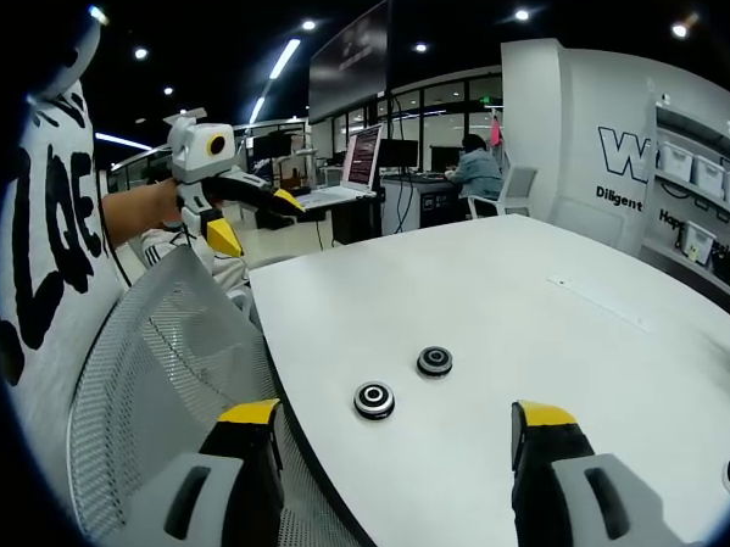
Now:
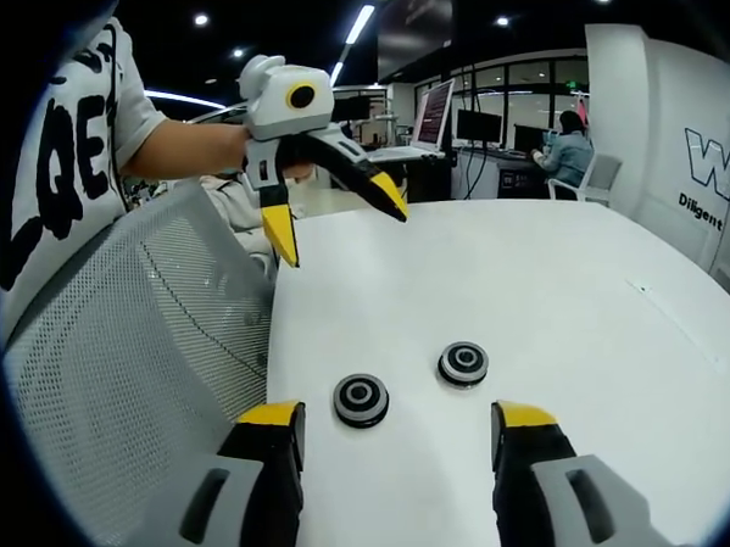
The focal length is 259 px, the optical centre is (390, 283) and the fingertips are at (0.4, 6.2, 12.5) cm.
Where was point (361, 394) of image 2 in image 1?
[375, 394]
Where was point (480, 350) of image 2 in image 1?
[445, 350]
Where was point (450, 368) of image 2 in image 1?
[426, 365]
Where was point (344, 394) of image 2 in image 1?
[363, 395]
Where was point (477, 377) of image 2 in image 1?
[446, 368]
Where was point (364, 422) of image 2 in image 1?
[379, 415]
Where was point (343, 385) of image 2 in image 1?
[360, 390]
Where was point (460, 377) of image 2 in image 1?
[434, 369]
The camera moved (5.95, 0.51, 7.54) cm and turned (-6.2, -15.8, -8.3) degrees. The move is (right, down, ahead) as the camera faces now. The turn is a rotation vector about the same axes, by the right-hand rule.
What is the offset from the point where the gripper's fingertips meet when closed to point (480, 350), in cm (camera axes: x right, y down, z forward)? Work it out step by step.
Same point in image 1: (445, 350)
Lens distortion: too large to triangulate
Depth ≈ 21.5 cm
Right of the camera ≈ 8.0 cm
Down from the camera ≈ 6.0 cm
Offset = (right, down, depth) - fingertips = (8.0, 6.0, 21.5) - (0.4, 6.2, 12.5) = (7.6, -0.2, 9.0) cm
If I closed now, would that point be between the fingertips? no
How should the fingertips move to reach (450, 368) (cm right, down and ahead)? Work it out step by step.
Same point in image 1: (426, 365)
Lens distortion: small
With the camera's turn undone = (426, 365) rotated by (6.2, 15.8, 8.3) degrees = (490, 350)
Disparity in x = 490 - 450 = 40 px
Pixels from centre = 490 - 390 = 100 px
Depth = (focal length * move right - pixels from centre * move ahead) / disparity = (259 * 5.95 - 100 * 7.54) / 40 = (1541.05 - 754) / 40 = 787.05 / 40 = 19.7 cm
Right of the camera ≈ 4.8 cm
Down from the camera ≈ 6.8 cm
Offset = (right, down, depth) - fingertips = (4.8, 6.8, 19.7) - (0.4, 6.2, 12.5) = (4.4, 0.6, 7.2) cm
If I closed now, would that point be between the fingertips? no
